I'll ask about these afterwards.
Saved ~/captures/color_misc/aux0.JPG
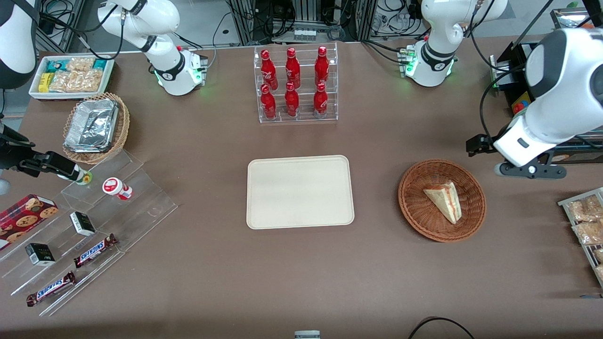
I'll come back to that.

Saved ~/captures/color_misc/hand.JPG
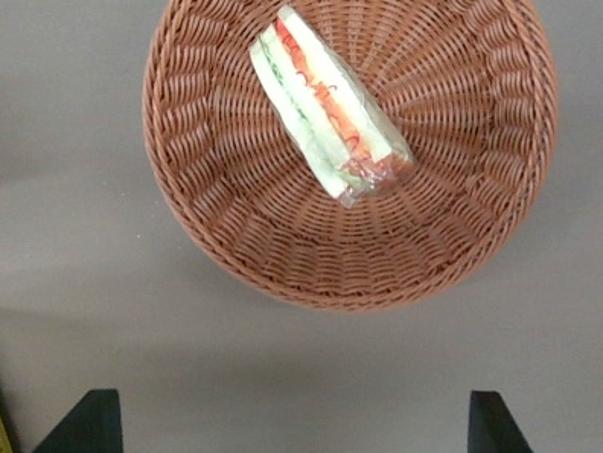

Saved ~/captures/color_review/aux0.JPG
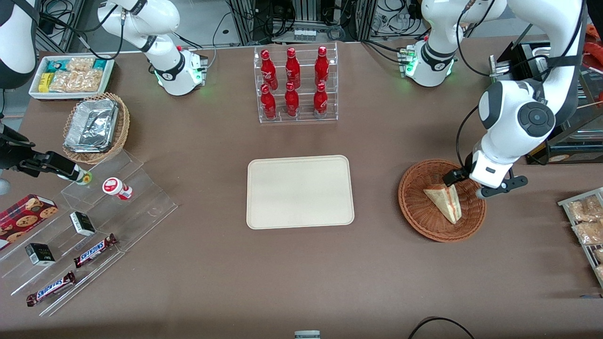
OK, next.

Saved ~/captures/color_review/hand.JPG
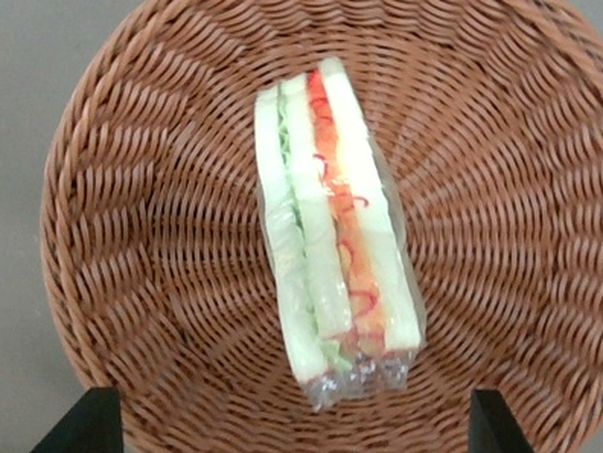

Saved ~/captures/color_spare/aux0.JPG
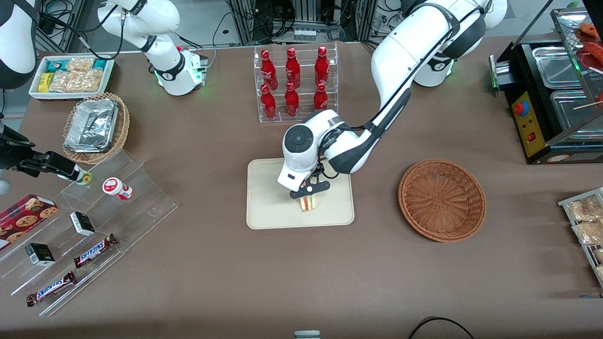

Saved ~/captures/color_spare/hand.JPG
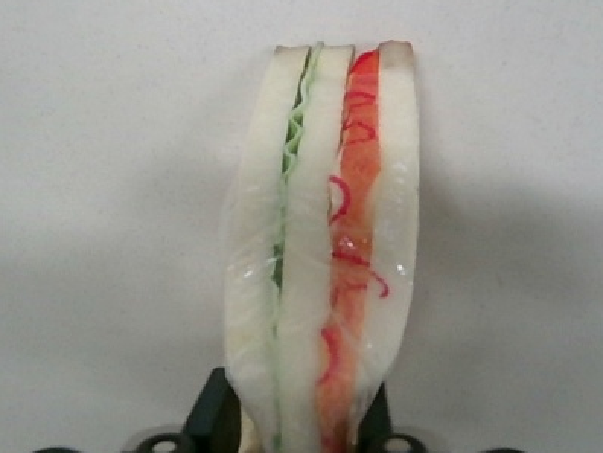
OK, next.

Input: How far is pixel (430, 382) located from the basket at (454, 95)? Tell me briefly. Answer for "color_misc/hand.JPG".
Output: Just about 0.263 m.
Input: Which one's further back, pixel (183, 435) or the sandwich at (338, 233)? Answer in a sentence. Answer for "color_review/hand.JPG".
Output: Pixel (183, 435) is the farther one.
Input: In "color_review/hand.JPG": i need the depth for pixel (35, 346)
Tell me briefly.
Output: Roughly 0.356 m from the viewpoint.
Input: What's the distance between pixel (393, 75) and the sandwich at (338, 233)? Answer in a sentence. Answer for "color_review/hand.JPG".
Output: It's about 0.117 m.
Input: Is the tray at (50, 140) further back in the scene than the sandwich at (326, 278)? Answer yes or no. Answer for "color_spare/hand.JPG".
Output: yes
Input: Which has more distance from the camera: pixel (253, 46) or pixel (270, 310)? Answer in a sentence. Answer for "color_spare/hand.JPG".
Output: Pixel (253, 46) is the more distant one.
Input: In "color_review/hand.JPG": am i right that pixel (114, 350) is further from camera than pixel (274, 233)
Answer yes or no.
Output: yes
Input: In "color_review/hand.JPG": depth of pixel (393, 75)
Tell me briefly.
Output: About 0.298 m.
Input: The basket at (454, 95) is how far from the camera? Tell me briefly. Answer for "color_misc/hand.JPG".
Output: Roughly 0.435 m from the viewpoint.
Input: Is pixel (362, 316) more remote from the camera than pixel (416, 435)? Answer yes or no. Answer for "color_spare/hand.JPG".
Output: no
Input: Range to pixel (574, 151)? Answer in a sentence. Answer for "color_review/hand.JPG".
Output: It's 0.279 m away.
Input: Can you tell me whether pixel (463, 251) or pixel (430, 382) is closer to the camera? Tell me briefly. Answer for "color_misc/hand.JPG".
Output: pixel (463, 251)
